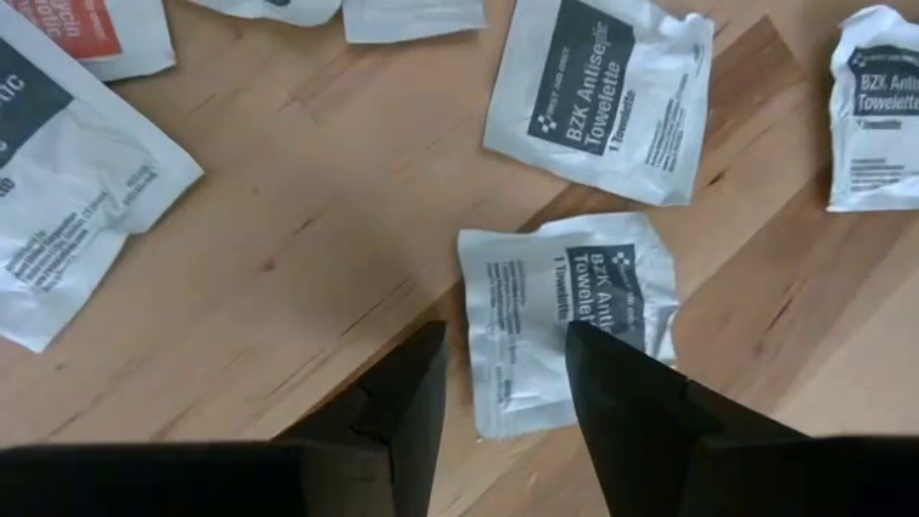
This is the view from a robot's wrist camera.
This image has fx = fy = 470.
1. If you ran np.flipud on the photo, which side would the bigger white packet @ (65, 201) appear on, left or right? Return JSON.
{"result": "left"}
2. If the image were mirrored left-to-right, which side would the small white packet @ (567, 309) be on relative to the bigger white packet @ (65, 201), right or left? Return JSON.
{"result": "left"}
